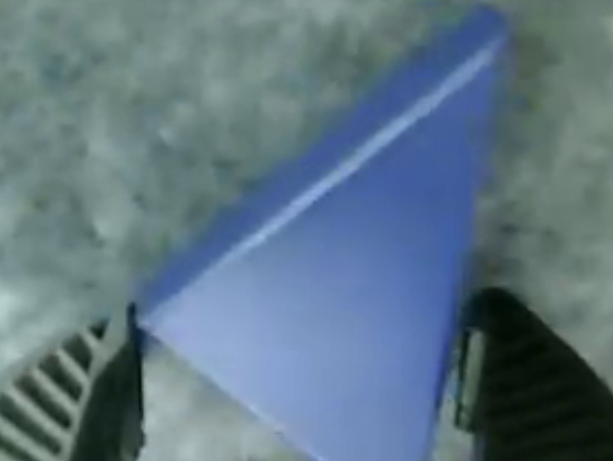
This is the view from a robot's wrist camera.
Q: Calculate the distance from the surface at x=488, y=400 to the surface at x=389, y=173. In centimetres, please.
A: 2.6
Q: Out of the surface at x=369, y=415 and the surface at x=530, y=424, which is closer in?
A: surface at x=530, y=424
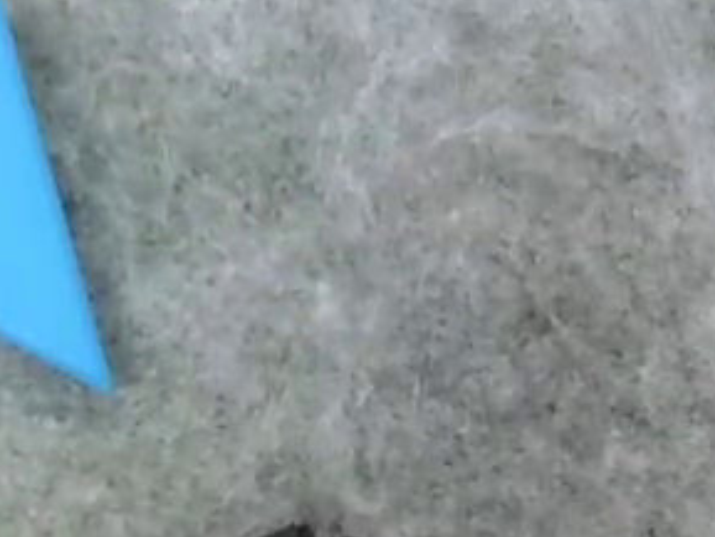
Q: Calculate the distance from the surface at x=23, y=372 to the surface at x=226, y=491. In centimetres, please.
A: 2.9
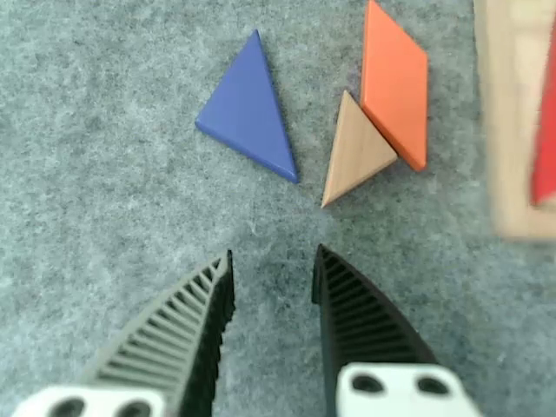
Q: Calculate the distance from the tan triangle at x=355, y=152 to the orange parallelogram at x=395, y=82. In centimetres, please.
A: 3.4
